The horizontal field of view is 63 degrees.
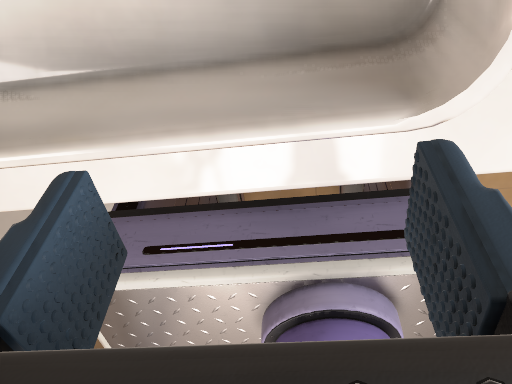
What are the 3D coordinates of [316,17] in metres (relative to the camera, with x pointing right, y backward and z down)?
(0.047, -0.326, -0.137)

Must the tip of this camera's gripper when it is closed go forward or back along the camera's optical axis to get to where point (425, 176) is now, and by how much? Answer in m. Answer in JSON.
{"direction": "back", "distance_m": 0.025}

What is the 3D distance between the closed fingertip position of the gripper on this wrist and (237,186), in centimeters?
33.9

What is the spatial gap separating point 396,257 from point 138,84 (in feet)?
1.184

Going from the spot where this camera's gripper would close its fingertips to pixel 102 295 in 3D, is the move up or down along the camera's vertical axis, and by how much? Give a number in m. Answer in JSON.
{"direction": "down", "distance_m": 0.028}

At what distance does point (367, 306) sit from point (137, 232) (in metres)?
0.335

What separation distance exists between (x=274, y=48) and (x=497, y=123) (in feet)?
0.770

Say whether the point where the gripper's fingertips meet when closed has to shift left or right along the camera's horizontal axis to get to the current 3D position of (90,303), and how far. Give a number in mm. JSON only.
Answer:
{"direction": "left", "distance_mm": 47}

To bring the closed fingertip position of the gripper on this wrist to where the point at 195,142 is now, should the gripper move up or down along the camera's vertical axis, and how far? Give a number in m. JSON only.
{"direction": "up", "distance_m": 0.037}

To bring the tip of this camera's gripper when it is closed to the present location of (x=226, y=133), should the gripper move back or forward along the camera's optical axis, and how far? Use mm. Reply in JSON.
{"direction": "forward", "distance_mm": 141}

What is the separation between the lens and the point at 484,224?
86 millimetres

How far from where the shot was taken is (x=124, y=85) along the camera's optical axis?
0.344m

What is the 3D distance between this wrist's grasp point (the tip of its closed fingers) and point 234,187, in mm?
340

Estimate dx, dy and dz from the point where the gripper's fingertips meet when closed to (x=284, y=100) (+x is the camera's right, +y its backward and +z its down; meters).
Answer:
(0.021, -0.157, -0.067)

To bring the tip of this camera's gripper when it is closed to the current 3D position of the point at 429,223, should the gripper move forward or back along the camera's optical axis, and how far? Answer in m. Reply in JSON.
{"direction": "back", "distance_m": 0.026}

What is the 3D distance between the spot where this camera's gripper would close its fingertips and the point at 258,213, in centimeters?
47.5

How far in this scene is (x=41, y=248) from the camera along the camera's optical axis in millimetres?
101

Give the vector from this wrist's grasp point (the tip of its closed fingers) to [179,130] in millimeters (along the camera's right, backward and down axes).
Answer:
(-50, -145, -45)

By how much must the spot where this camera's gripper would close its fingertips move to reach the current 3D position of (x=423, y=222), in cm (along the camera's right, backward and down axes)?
(4.6, 1.8, 0.4)

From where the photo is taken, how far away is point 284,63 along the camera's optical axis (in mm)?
334
